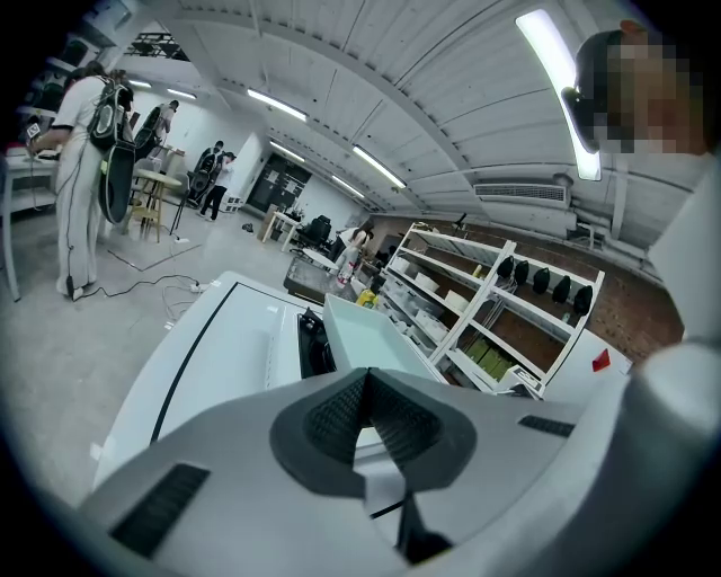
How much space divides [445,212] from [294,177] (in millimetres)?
4517

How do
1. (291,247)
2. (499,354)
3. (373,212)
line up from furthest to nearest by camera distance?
(373,212)
(291,247)
(499,354)

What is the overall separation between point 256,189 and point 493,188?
608.2 centimetres

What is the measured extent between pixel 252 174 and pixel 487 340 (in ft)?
23.142

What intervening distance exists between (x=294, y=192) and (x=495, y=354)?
6054 mm

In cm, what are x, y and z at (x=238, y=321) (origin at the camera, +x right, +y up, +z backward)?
(-26.3, -7.3, -30.6)

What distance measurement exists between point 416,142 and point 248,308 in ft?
10.328

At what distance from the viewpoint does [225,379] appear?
19.1 centimetres

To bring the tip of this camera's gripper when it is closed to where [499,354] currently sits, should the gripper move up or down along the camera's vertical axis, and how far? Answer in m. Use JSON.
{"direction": "down", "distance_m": 0.661}

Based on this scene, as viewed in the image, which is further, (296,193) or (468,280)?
(296,193)

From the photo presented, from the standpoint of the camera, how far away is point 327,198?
476.7 cm

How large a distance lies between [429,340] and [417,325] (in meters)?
0.324

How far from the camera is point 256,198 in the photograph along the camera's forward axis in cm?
452.7

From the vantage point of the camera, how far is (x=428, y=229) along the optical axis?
2.944 meters

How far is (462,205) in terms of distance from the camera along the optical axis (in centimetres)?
310.8

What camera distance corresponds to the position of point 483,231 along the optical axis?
2533 mm

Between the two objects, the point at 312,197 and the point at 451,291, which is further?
the point at 312,197

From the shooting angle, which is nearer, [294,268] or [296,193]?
[294,268]

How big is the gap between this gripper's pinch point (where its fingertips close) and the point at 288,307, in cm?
27.1

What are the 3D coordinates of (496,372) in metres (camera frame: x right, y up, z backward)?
(1.359, -0.878, -1.381)

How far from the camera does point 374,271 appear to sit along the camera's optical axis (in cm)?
398.2

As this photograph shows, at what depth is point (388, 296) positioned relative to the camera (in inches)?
118.51

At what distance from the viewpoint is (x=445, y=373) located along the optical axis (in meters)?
2.111

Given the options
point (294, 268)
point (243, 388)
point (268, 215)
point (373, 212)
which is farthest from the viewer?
point (373, 212)

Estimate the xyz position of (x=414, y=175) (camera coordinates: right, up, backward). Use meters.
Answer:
(1.047, 2.345, -3.110)

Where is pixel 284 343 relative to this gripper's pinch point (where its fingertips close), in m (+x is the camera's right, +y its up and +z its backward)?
(-0.129, -0.032, -0.129)

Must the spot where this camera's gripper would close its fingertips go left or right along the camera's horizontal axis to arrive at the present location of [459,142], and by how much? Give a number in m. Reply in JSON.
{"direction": "right", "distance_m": 1.237}
